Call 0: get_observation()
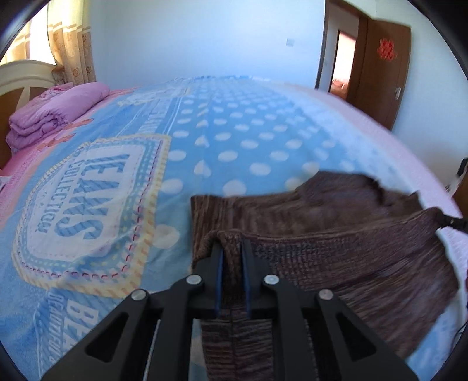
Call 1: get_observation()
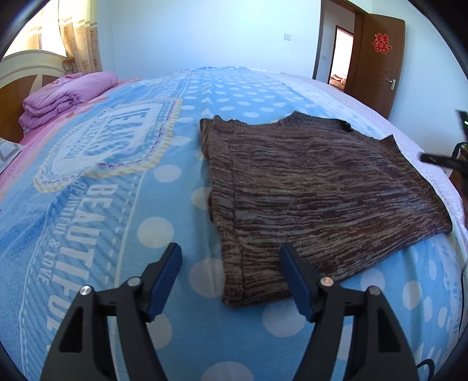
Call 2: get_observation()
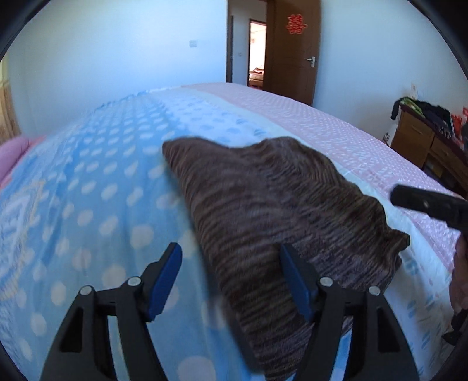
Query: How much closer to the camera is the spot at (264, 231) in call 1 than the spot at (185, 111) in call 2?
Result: 35 centimetres.
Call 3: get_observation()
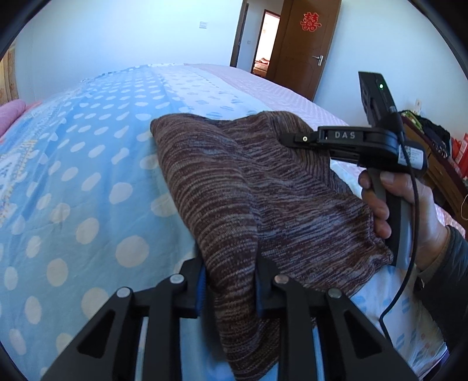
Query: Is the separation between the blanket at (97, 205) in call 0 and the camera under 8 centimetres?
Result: No.
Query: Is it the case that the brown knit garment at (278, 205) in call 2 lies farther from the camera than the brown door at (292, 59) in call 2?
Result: No.
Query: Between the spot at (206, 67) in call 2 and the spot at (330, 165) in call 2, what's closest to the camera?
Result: The spot at (330, 165) in call 2.
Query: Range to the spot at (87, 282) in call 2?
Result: 13 centimetres.
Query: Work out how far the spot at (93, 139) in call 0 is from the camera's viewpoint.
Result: 32 centimetres.
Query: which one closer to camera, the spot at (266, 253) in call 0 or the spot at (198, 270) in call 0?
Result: The spot at (198, 270) in call 0.
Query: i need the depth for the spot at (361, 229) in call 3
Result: 15 centimetres.
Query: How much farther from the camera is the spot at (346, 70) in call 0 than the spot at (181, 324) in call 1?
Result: 257 centimetres.
